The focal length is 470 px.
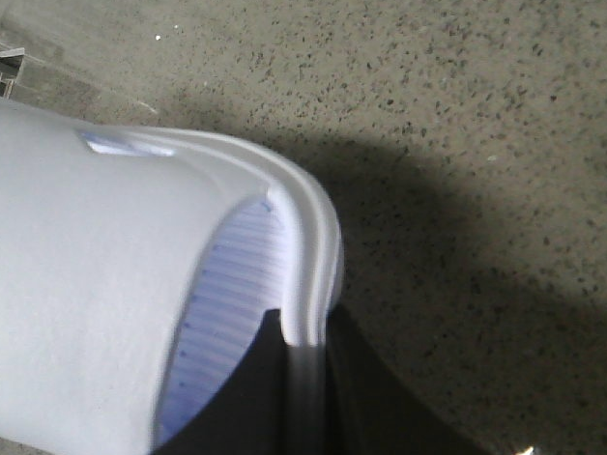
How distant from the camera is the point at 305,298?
0.104 m

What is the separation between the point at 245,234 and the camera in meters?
0.144

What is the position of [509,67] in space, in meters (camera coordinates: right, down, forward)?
(0.075, -0.058, 0.171)

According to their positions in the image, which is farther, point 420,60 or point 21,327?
point 420,60

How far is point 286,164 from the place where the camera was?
0.145 meters

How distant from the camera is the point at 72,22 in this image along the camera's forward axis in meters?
0.565

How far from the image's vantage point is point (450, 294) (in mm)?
166

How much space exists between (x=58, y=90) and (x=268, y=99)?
1.249ft

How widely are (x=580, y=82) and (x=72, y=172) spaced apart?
0.563 feet

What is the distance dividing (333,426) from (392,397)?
0.041 feet

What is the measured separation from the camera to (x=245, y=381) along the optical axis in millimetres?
82

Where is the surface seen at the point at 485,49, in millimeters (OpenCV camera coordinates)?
(69, -68, 179)

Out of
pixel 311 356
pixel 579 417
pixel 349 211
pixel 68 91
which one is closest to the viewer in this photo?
pixel 311 356

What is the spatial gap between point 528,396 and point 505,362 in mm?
11

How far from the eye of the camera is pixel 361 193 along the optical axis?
203mm

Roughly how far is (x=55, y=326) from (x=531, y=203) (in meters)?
0.153

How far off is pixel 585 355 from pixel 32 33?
2.627ft

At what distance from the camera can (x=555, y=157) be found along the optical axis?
0.501 ft

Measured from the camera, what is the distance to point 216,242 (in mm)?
146

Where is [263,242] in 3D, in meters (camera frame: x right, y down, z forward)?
(-0.012, 0.005, 0.144)

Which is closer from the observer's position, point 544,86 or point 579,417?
point 579,417

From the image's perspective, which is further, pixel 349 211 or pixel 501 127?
pixel 349 211

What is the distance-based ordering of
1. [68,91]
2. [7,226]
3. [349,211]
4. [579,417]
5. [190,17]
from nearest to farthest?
[579,417]
[7,226]
[349,211]
[190,17]
[68,91]
